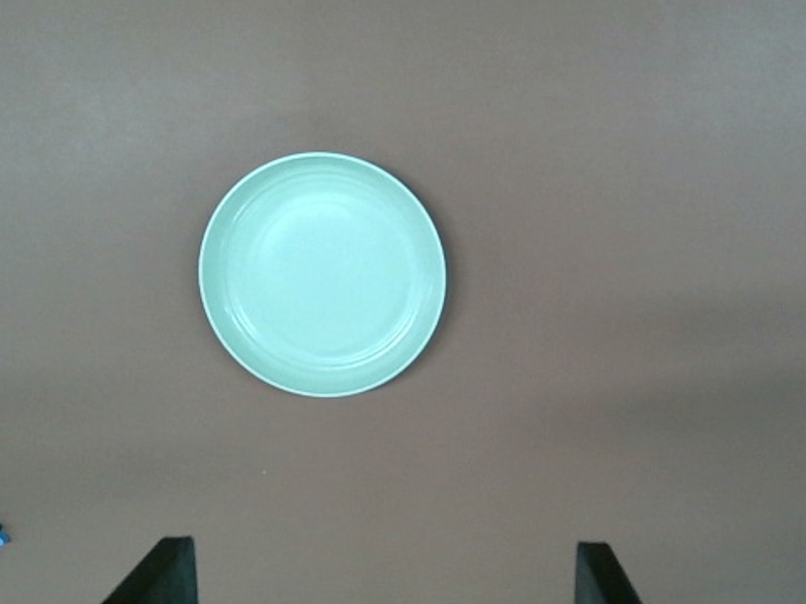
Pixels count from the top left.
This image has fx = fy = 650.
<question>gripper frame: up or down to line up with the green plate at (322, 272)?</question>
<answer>up</answer>
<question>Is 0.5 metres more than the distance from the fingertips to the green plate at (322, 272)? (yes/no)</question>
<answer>yes</answer>
